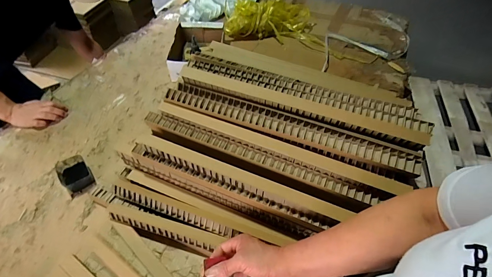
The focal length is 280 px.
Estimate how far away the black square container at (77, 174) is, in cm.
67.6
